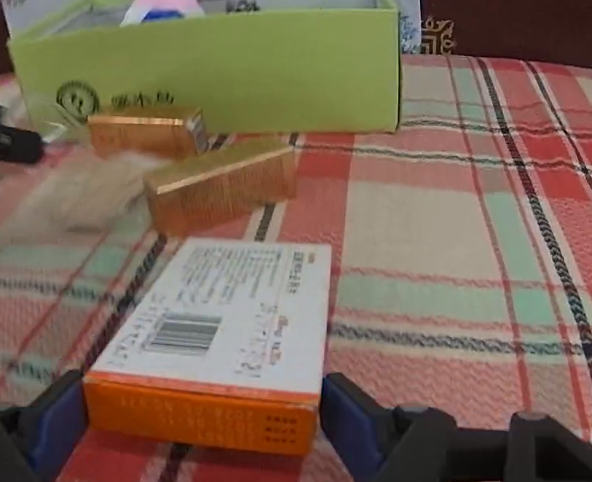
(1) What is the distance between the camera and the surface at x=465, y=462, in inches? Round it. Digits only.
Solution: 3
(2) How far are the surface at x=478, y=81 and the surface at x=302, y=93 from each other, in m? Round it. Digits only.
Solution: 0.18
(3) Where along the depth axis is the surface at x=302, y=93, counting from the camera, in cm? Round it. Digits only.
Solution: 35
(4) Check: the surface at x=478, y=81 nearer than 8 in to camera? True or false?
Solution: false
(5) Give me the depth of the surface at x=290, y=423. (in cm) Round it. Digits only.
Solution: 12
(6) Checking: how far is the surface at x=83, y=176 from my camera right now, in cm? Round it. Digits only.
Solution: 33
